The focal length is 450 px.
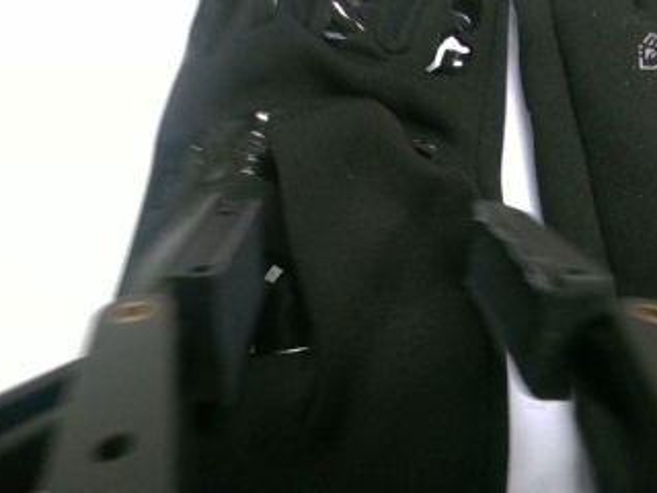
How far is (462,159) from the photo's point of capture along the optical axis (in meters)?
0.12

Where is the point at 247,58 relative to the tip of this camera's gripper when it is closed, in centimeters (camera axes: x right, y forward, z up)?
(-3.6, 1.3, 5.9)

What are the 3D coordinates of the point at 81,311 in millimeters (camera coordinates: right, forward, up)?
(-61, 111, -16)

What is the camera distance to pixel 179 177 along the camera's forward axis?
0.369 feet

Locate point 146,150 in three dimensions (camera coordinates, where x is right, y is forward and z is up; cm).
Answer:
(-5.0, 12.2, 2.6)

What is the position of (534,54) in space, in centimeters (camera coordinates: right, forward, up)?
(6.4, 13.5, 5.9)

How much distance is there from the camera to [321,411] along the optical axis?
0.09 metres

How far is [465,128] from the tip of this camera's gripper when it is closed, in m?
0.05

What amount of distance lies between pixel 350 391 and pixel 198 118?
8.0 centimetres

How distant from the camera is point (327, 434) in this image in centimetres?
9.2

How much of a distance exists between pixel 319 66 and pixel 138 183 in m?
0.06

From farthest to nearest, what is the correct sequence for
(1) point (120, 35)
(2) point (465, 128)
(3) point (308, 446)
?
(1) point (120, 35) → (2) point (465, 128) → (3) point (308, 446)

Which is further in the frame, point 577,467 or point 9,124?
point 9,124

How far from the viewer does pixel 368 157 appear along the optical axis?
0.369 ft

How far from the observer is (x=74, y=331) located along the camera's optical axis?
109 mm

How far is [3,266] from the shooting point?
11.5 centimetres

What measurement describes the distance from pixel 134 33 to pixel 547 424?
0.16m

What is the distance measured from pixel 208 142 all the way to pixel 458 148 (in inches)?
2.58

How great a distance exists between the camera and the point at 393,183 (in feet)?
0.36

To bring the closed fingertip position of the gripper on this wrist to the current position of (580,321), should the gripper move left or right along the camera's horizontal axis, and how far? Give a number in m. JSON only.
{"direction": "right", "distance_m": 0.026}

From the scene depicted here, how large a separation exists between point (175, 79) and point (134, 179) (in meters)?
0.03

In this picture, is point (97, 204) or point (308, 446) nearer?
point (308, 446)

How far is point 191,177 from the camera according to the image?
0.11 metres

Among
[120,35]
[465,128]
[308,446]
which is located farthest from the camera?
[120,35]

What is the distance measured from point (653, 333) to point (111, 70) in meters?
0.15

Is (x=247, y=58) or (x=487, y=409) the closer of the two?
(x=487, y=409)

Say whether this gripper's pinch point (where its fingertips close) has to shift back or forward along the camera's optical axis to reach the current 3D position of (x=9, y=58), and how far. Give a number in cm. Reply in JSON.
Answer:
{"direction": "forward", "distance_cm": 2.5}
